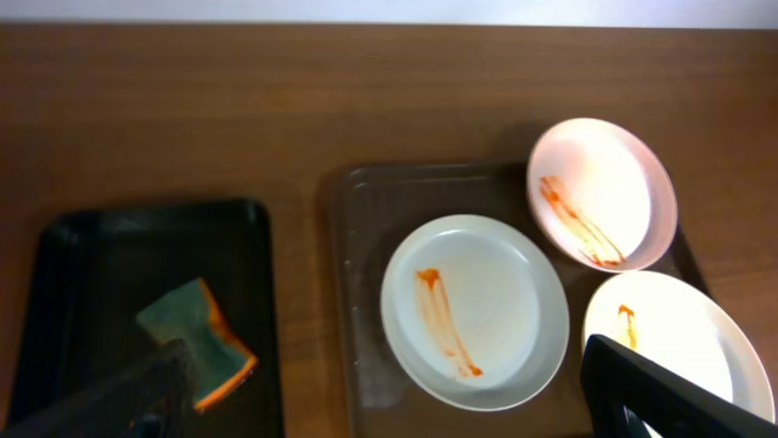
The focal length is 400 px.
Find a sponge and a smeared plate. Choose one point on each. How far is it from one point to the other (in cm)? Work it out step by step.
Sponge: at (182, 316), depth ≈ 32.7 cm
Smeared plate: at (477, 333), depth ≈ 39.1 cm
Offset in the image plane ≈ 26.1 cm
Depth offset = 39.1 − 32.7 = 6.4 cm
Straight-line distance = √(offset in the image plane² + depth offset²) = √(26.1² + 6.4²) = 26.9 cm
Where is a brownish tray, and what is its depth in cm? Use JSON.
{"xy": [393, 196], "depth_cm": 43.9}
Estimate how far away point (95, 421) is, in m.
0.07
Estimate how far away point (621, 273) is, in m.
0.43
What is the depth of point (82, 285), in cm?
34.9
